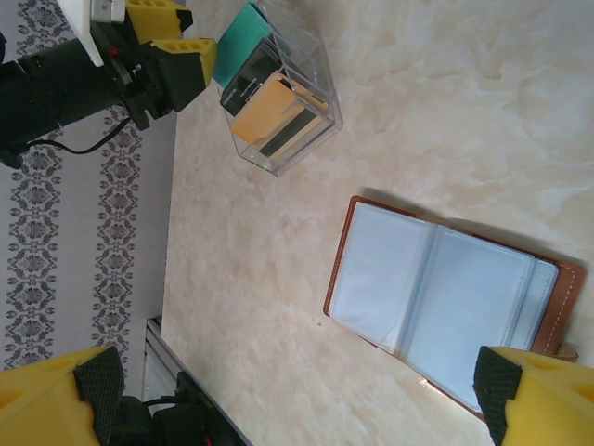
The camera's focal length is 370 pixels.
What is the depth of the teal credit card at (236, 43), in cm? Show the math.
True size ~ 3.0 cm
Edge pixels: (223, 33), (249, 54)
Apparent size = sqrt((249 - 223)**2 + (54 - 33)**2) = 33 px
Distance from the camera = focal length * true size / apparent size = 370 * 3.0 / 33 = 33.6 cm
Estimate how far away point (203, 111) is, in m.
0.563
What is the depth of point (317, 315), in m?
0.337
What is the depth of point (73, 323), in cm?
68.1
